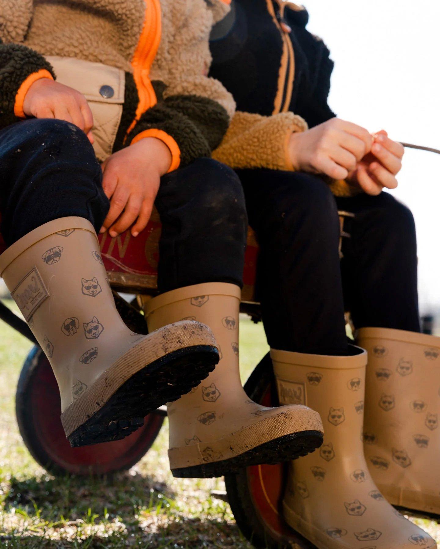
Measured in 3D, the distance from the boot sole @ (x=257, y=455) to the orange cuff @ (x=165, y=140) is 37.4 cm.
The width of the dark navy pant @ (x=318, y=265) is 28.4 cm.
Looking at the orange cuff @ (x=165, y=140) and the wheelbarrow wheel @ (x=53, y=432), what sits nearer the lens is the orange cuff.
